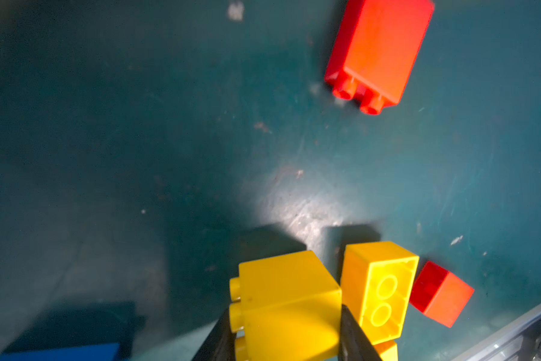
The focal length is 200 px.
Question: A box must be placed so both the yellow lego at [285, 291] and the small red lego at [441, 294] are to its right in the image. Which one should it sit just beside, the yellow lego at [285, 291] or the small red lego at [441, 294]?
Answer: the yellow lego

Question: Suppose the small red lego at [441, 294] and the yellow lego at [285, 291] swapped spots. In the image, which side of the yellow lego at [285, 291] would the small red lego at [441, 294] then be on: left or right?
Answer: left

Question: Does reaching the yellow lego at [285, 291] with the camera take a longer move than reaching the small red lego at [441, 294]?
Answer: no

